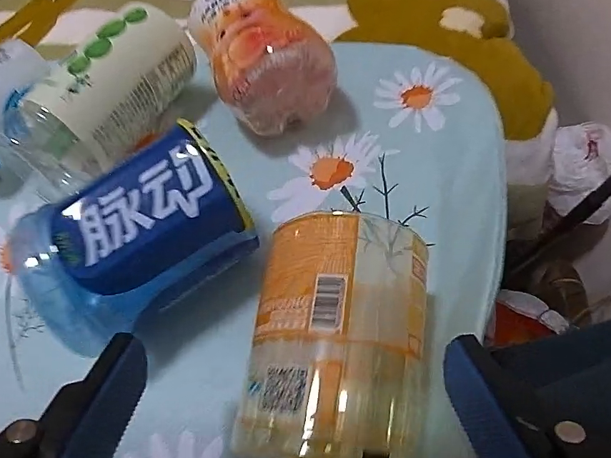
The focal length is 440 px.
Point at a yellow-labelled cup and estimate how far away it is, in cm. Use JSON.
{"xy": [341, 331], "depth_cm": 12.2}
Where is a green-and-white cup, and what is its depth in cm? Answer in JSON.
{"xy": [113, 81], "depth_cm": 18.9}
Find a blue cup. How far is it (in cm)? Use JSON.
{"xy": [141, 239], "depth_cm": 14.3}
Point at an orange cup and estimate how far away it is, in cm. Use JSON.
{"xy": [263, 60], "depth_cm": 18.7}
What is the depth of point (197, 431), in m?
0.161
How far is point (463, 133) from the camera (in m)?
0.208
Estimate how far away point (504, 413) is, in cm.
7.5
